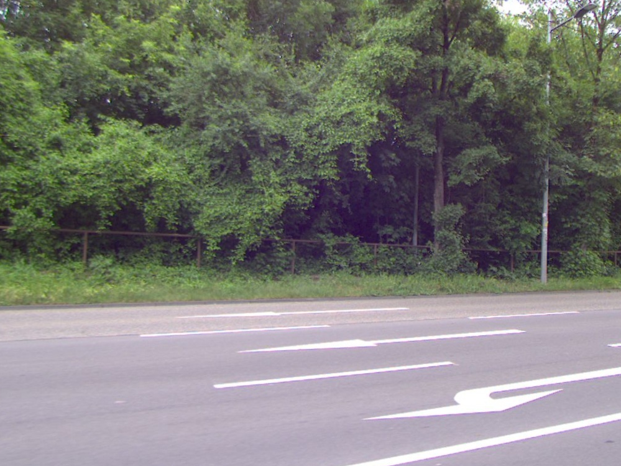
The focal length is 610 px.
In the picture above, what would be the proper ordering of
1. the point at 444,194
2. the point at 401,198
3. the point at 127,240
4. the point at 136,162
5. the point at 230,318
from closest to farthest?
the point at 230,318, the point at 136,162, the point at 127,240, the point at 401,198, the point at 444,194

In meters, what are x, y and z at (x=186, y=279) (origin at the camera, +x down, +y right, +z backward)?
(1.01, -2.78, -13.87)

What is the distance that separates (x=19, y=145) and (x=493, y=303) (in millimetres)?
10620

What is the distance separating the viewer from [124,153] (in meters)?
13.5

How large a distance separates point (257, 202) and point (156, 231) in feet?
8.37

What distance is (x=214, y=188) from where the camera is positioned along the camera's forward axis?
49.3 ft

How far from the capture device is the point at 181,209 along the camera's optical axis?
14.9m

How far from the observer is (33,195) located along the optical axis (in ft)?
43.3

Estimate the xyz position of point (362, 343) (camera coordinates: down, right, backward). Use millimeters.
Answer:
(1433, 704, -8244)

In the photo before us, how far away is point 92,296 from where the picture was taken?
12058 millimetres

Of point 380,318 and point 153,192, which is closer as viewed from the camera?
point 380,318

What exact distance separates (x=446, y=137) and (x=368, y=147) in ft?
8.23

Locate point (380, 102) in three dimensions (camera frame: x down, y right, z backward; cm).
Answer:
(-312, 175, -1521)

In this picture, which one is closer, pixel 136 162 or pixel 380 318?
pixel 380 318

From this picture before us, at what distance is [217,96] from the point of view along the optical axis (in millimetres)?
14948

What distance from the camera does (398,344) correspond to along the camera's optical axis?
26.7 feet

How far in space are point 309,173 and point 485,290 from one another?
18.3 ft

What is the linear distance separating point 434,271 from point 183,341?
9.64 metres

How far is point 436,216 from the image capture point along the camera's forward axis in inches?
665

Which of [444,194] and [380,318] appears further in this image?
[444,194]

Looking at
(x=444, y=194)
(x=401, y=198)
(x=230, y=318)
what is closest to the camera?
(x=230, y=318)

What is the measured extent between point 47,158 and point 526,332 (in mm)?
10028

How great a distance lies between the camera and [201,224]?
14717mm
